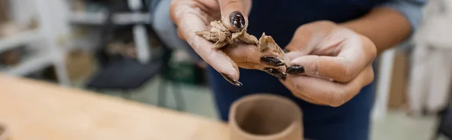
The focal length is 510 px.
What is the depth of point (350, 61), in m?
0.532
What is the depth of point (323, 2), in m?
0.692
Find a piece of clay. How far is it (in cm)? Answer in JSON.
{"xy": [243, 36], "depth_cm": 50.4}
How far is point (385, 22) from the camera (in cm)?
66.8
